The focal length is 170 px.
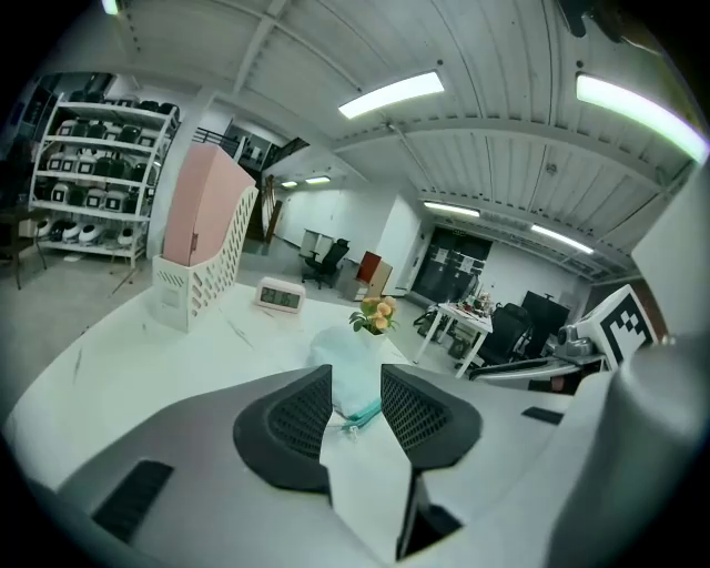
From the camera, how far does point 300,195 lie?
503.5cm

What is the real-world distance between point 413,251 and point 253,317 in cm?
448.1

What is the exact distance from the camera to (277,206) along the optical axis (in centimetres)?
411.8

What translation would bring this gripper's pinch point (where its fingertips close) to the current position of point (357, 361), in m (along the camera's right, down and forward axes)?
(-0.004, 0.102, 0.208)

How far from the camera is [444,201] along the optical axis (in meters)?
3.13

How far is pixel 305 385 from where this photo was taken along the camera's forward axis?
77mm

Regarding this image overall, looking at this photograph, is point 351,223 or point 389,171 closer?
point 389,171

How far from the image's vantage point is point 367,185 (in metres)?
3.57

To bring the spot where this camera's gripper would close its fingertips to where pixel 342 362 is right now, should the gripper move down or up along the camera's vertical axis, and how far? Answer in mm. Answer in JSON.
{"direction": "down", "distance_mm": 93}

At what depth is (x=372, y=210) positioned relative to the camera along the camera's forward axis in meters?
3.45

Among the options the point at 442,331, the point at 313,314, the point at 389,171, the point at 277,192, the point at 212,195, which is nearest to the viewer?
the point at 212,195

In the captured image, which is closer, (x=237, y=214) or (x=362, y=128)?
(x=237, y=214)

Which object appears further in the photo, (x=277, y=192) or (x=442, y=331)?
(x=277, y=192)

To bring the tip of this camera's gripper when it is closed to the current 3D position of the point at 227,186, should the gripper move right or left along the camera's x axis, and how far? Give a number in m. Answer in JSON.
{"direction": "left", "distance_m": 0.244}

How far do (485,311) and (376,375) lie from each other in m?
2.71

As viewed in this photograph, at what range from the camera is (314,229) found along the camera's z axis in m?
4.45

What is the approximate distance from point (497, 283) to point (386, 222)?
321.3 centimetres

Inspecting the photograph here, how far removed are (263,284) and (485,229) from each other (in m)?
5.01

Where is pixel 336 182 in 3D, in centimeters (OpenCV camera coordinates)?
(-52.6, -277.6, 416.3)

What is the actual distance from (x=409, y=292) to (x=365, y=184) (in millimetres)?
3280

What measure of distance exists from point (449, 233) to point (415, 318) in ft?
9.27

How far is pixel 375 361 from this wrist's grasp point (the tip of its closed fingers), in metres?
0.30

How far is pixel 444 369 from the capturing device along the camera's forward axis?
183.4 cm

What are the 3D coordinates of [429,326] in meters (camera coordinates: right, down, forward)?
(1.262, 0.737, 2.677)

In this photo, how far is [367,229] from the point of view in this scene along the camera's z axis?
3.48 meters

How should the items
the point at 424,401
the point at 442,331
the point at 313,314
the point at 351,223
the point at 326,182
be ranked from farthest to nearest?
the point at 326,182, the point at 351,223, the point at 442,331, the point at 313,314, the point at 424,401

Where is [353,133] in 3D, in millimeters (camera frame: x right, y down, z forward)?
(-44, -2552, 2281)
